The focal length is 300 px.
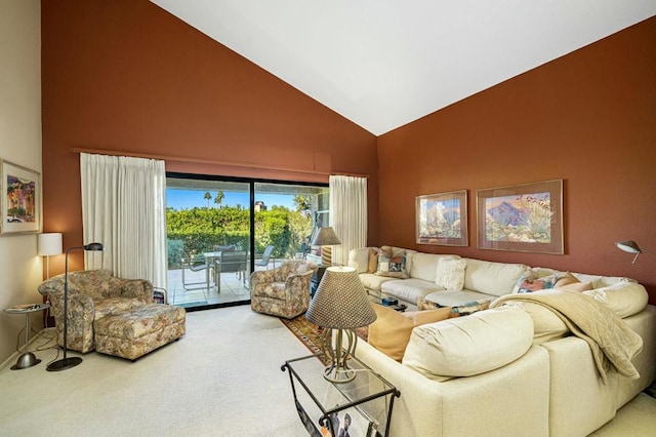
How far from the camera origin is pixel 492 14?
2963 millimetres

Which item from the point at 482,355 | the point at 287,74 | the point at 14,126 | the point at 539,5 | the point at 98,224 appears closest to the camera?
the point at 482,355

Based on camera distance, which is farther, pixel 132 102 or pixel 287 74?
pixel 287 74

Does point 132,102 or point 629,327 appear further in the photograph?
point 132,102

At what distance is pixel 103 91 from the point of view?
4.12 metres

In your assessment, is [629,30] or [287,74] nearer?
[629,30]

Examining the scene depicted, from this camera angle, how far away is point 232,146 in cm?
489

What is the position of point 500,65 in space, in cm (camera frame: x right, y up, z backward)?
(209, 186, -360)

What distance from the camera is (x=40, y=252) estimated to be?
3.57 metres

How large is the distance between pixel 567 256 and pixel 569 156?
3.65 ft

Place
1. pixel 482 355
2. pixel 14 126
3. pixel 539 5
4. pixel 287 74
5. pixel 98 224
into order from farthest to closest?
pixel 287 74, pixel 98 224, pixel 14 126, pixel 539 5, pixel 482 355

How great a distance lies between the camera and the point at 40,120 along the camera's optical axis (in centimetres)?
382

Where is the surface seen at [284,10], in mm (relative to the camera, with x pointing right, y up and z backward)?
(-543, 2589, -3703)

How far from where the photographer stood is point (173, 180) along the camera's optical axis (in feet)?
15.3

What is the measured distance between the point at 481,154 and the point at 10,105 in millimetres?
5631

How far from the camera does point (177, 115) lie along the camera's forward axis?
179 inches

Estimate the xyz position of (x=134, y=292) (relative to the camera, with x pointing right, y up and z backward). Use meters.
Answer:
(-2.50, -0.96, -3.84)

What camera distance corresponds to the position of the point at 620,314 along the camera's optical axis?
6.89 feet

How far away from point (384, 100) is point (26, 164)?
16.2 feet

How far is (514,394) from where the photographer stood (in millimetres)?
1424

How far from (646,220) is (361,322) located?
3.09 metres

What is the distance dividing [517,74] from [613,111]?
1.14m

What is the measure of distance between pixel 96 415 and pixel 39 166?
3.29 metres
